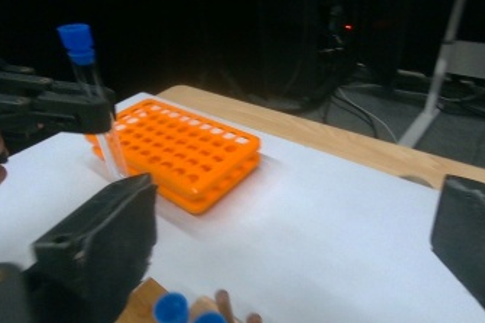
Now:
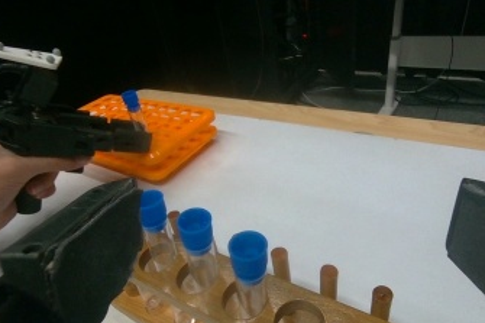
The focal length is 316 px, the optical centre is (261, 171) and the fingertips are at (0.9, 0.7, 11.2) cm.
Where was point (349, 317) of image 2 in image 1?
out of view
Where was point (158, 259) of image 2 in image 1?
out of view
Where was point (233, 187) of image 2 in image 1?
[275, 233]
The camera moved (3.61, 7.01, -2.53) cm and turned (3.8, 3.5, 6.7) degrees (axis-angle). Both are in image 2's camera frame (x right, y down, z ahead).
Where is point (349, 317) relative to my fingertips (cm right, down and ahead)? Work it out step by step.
Same point in image 1: out of view, so can't triangulate
Estimated depth ≈ 13.9 cm
Right of the camera = (x − centre x) × depth / focal length = (349 − 261) × 13.9 / 316 = 3.9 cm
Down from the camera = (y − centre y) × depth / focal length = (317 − 171) × 13.9 / 316 = 6.4 cm
From the fingertips = (right, down, depth) − fingertips = (3.9, 6.4, 13.9) − (0.9, 0.7, 11.2) = (3.0, 5.7, 2.7) cm
Between the fingers? no
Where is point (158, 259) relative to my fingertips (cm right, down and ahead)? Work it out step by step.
Same point in image 1: out of view, so can't triangulate
Estimated depth ≈ 17.6 cm
Right of the camera = (x − centre x) × depth / focal length = (158 − 261) × 17.6 / 316 = -5.7 cm
Down from the camera = (y − centre y) × depth / focal length = (259 − 171) × 17.6 / 316 = 4.9 cm
From the fingertips = (right, down, depth) − fingertips = (-5.7, 4.9, 17.6) − (0.9, 0.7, 11.2) = (-6.6, 4.2, 6.4) cm
Between the fingers? no
